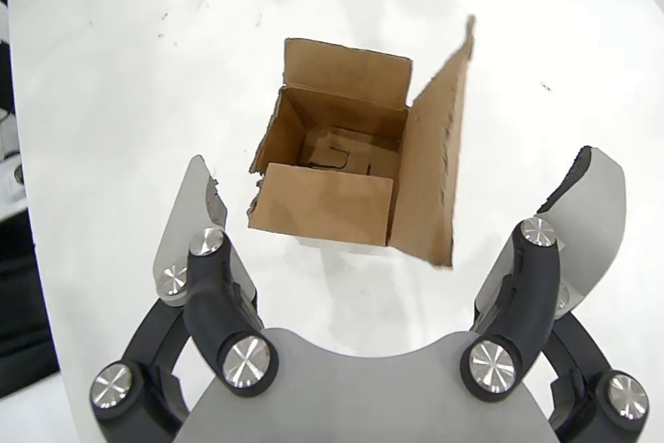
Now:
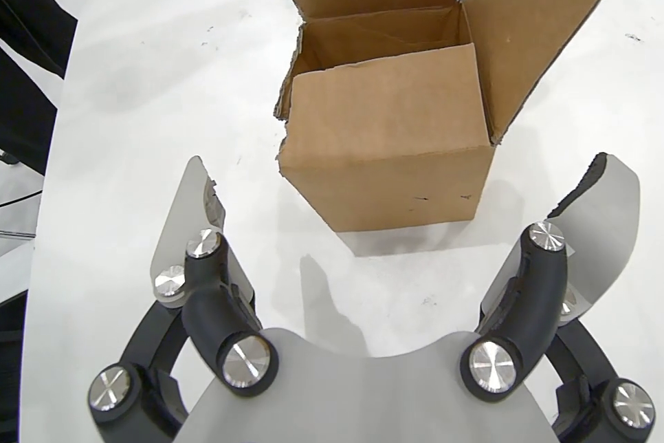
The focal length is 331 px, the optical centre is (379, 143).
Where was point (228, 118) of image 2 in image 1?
[197, 125]
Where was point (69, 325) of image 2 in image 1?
[85, 302]
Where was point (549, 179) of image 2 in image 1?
[456, 206]
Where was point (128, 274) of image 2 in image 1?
[129, 262]
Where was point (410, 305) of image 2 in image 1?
[350, 291]
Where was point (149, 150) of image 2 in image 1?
[123, 150]
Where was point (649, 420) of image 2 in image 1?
on the gripper
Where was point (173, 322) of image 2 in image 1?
on the gripper
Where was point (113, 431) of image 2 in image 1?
on the gripper
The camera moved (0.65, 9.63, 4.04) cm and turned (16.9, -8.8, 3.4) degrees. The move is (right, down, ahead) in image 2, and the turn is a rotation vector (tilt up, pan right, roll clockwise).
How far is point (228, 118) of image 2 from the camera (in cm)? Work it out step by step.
Match in image 1: (197, 125)
Lens distortion: small
Without the rotation = (197, 125) rotated by (-16.9, 8.8, -3.4) degrees = (256, 231)
Shift in y = 231 - 118 = 113 px
Pixels from centre = 231 - 143 = 88 px
Depth = (focal length * move down - pixels from centre * move ahead) / shift = (331 * 9.63 - 88 * 4.04) / 113 = (3187.53 - 355.52) / 113 = 2832.01 / 113 = 25.1 cm
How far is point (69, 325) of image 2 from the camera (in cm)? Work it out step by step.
Match in image 1: (85, 302)
Lens distortion: too large to triangulate
Depth by eye: about 19.1 cm
